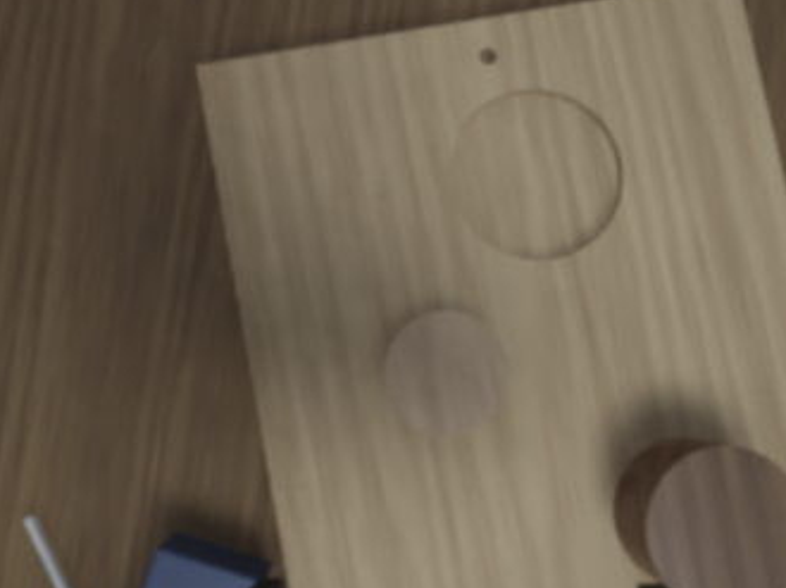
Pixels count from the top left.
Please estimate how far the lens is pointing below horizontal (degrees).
roughly 84°
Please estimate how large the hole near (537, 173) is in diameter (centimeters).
roughly 5.1 cm
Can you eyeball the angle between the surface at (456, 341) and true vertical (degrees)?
roughly 90°
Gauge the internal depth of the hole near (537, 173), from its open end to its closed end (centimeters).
roughly 0.4 cm
